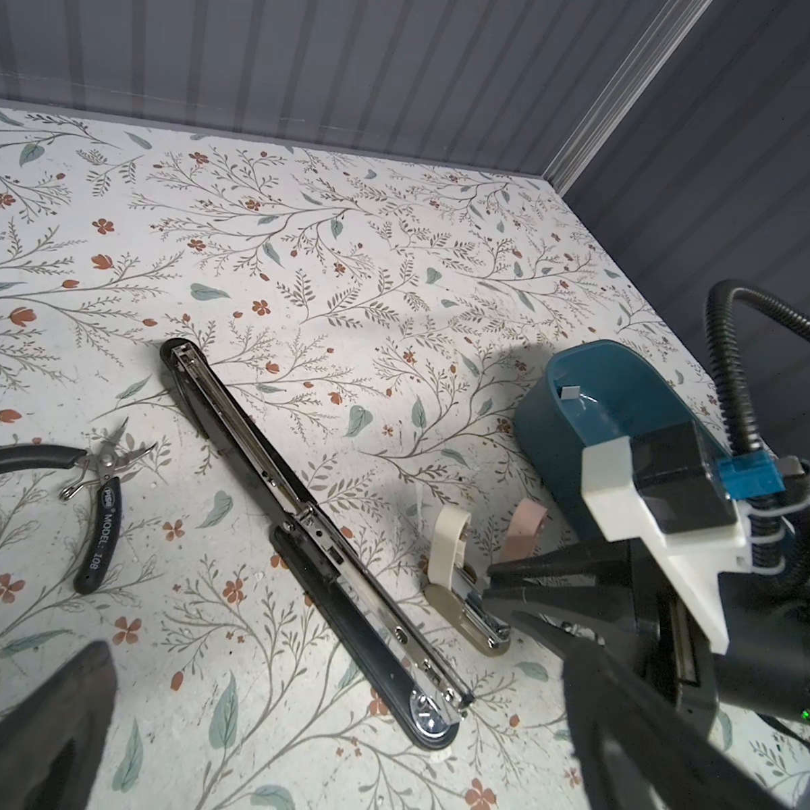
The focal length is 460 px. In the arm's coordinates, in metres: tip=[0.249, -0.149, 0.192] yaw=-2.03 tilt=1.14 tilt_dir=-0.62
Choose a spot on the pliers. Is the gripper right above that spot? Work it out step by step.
Pliers: pixel (24, 457)
Spot straight below the gripper: (218, 731)
Offset right in the image ≈ -0.127 m
Offset up in the image ≈ 0.118 m
Image right, in the arm's axes = (cos(yaw), sin(yaw)) = (cos(-2.03), sin(-2.03)) = (-0.443, -0.896)
Image up, in the arm's axes = (-sin(yaw), cos(yaw)) = (0.896, -0.443)
Move = offset right × image right + offset up × image up = -0.127 × (-0.443, -0.896) + 0.118 × (0.896, -0.443) = (0.162, 0.062) m
Target = tip + move = (0.249, -0.149) + (0.162, 0.062) = (0.411, -0.087) m
Distance to move = √(0.162² + 0.062²) = 0.173 m
Lined up (within 0.02 m)? 0.173 ≥ 0.02, so no
